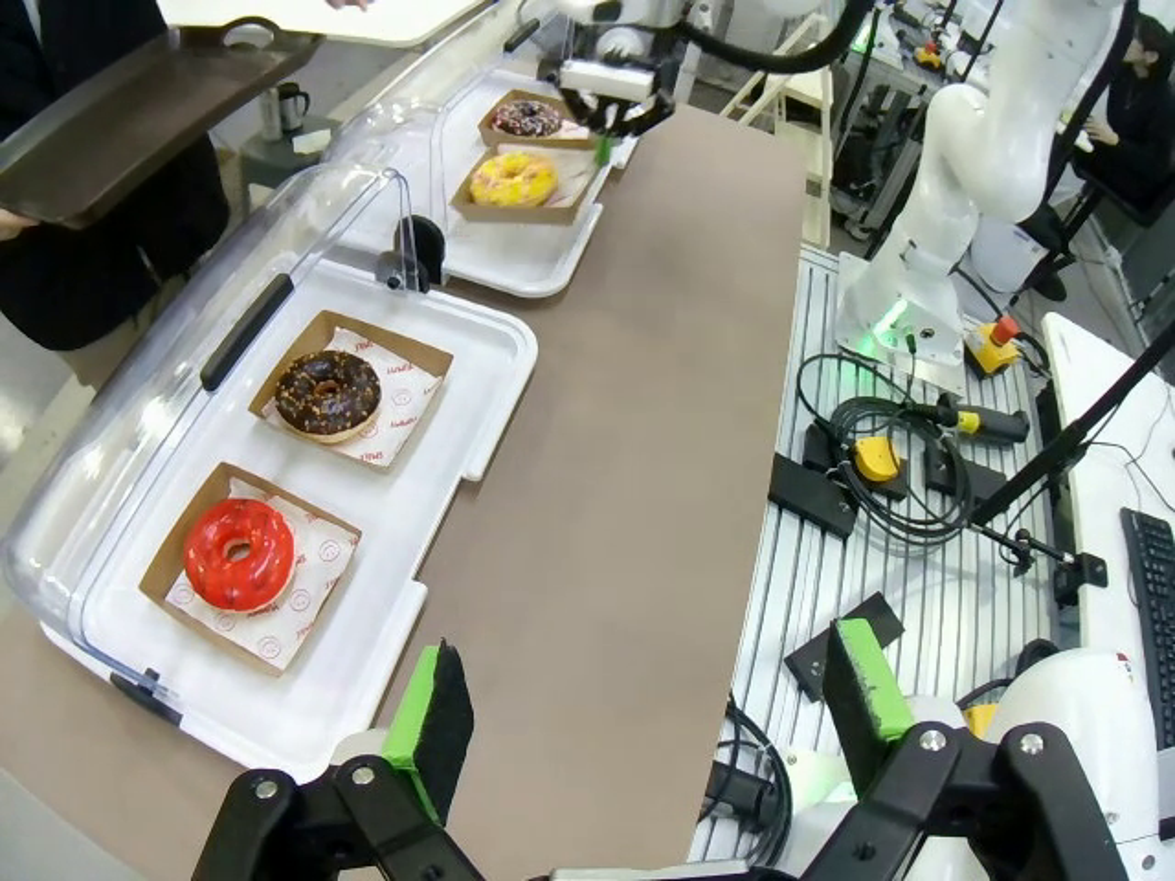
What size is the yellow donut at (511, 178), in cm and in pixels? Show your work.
Actual size ≈ 9.4 cm
Opposite edges: (472, 179), (557, 179)
Size in the image = 557 - 472 = 85 px
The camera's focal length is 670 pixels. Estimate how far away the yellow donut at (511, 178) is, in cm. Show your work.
Distance = focal length · actual size / size in the image = 670 · 9.4 / 85 = 74.1 cm
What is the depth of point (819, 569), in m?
0.745
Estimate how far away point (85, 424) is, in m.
0.346
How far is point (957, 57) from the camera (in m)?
1.759
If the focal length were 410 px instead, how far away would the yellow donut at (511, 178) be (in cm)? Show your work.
Distance = focal length · actual size / size in the image = 410 · 9.4 / 85 = 45.3 cm
